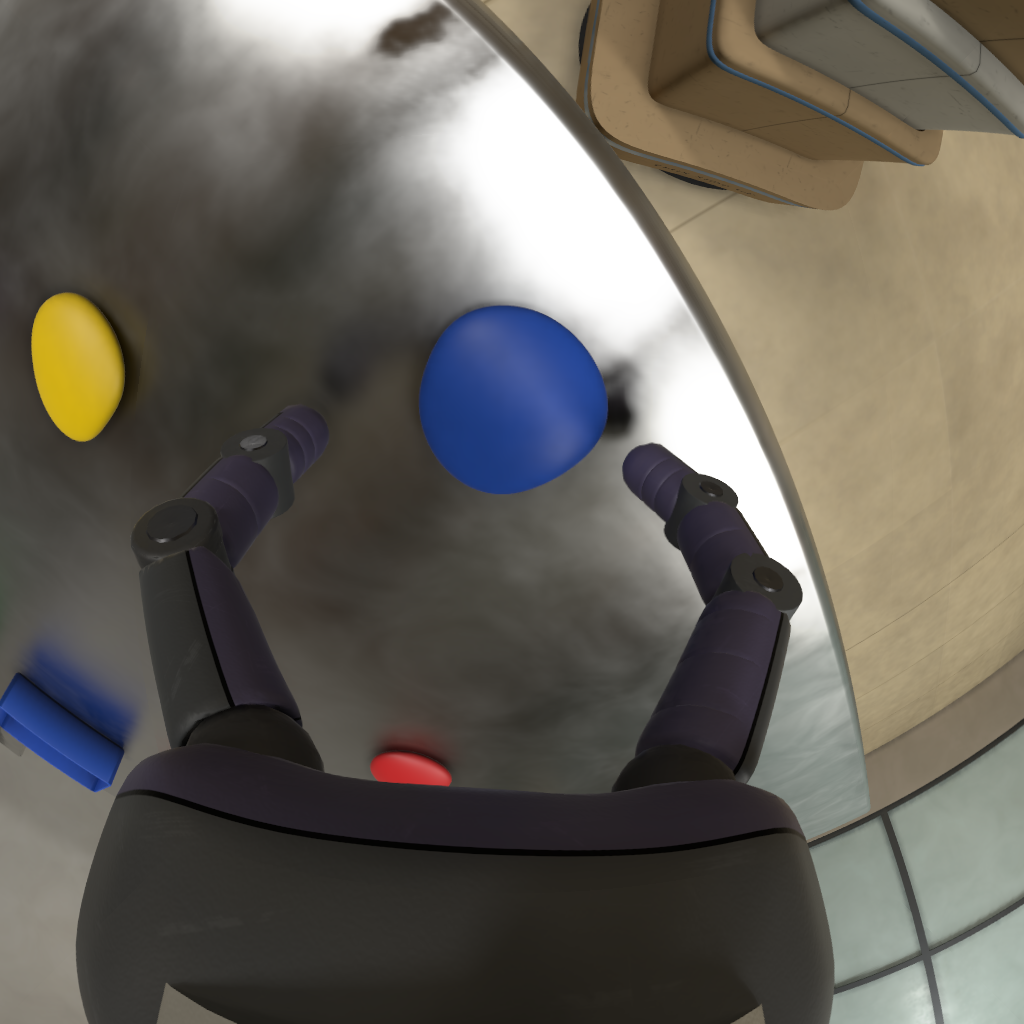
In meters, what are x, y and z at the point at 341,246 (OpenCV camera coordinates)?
(-0.047, -0.074, 0.115)

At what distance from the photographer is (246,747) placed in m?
0.049

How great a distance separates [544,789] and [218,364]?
1.105 ft

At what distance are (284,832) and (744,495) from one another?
174 millimetres

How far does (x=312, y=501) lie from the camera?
0.544 feet

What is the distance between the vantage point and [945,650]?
5.857 feet

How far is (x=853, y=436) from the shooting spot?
42.61 inches

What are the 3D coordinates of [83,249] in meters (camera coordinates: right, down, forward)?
(-0.147, -0.090, 0.102)

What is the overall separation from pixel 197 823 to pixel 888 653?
2537 millimetres

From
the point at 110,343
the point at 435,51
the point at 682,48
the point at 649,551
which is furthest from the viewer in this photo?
the point at 682,48

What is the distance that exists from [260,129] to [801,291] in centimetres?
112.5

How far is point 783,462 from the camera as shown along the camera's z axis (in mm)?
162

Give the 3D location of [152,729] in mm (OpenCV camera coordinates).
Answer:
(-299, 181, 297)

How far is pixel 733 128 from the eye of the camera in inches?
21.27

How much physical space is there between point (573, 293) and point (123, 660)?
33.5 centimetres

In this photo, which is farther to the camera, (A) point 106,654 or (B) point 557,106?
(A) point 106,654

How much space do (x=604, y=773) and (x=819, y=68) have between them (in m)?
0.699

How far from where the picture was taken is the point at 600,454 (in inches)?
6.15

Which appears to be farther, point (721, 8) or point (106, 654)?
point (721, 8)

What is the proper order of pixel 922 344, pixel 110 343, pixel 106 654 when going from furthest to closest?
1. pixel 922 344
2. pixel 106 654
3. pixel 110 343

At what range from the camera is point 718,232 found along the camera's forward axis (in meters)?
0.812

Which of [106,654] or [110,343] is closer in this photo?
[110,343]

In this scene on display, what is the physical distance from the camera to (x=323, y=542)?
177 mm
